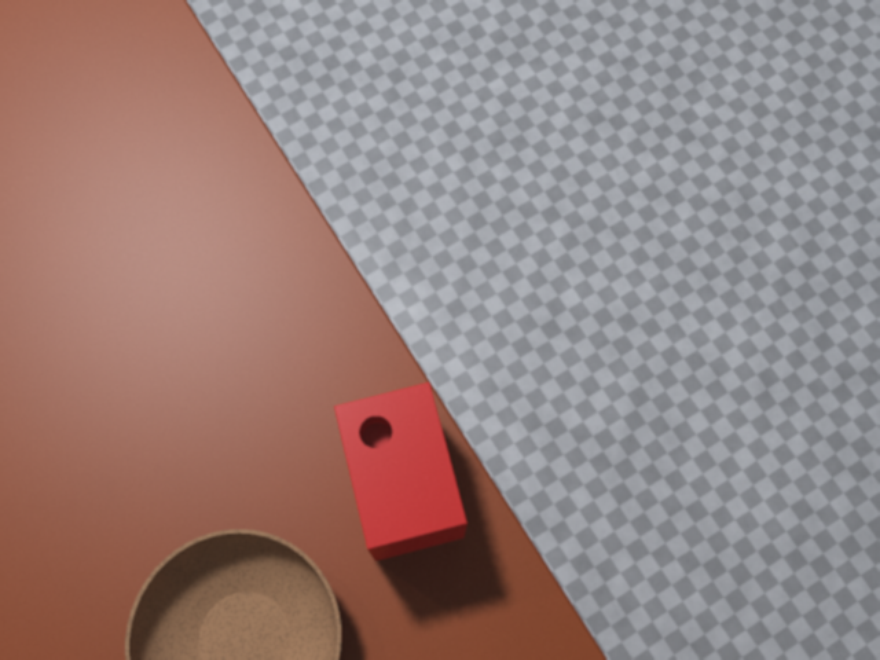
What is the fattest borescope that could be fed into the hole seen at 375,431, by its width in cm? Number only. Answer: 2.0
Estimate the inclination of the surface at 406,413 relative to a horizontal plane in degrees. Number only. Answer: 0
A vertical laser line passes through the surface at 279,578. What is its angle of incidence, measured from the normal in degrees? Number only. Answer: 31
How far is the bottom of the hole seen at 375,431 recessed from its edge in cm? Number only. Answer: 2.1
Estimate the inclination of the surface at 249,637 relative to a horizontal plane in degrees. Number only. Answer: 0
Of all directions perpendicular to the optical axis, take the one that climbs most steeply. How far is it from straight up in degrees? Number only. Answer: 73
